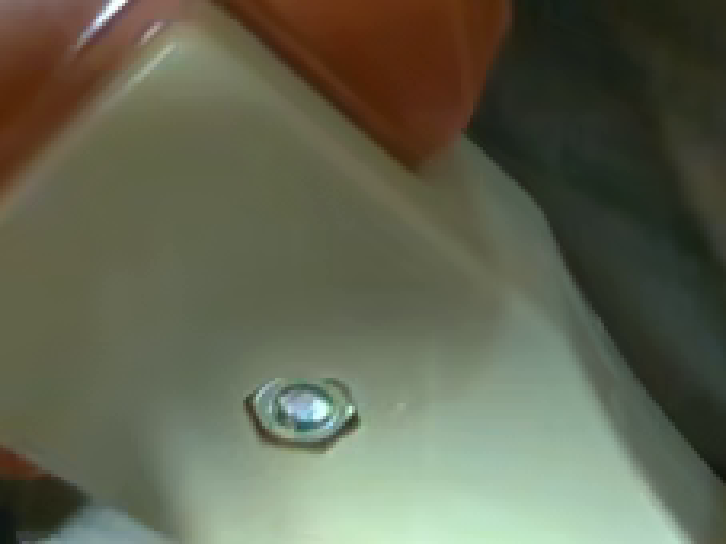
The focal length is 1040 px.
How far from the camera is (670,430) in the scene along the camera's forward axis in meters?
0.084

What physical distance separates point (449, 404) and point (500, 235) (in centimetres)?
1.2

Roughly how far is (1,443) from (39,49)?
0.028m

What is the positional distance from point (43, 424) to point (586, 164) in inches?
1.70

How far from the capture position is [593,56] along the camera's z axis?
7.3 cm

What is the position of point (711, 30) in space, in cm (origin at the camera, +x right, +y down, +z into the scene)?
(2.5, -1.7, 7.1)

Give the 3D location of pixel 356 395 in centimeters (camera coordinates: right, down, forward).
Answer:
(0.0, 0.8, 7.1)

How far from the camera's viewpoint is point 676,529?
0.080 metres

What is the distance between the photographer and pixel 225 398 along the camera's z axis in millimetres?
72

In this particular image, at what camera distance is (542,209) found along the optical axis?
81 millimetres

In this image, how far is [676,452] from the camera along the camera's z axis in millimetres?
83

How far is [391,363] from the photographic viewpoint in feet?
0.228

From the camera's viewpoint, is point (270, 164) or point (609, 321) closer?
point (270, 164)

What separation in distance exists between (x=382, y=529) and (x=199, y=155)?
3.4cm

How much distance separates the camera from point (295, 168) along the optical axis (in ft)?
0.200

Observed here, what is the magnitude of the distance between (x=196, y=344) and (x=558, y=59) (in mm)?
32

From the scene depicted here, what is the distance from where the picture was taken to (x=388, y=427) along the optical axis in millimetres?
73

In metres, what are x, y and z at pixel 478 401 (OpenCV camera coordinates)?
(0.008, 0.009, 0.071)

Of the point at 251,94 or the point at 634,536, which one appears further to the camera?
the point at 634,536

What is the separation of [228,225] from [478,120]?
22 mm
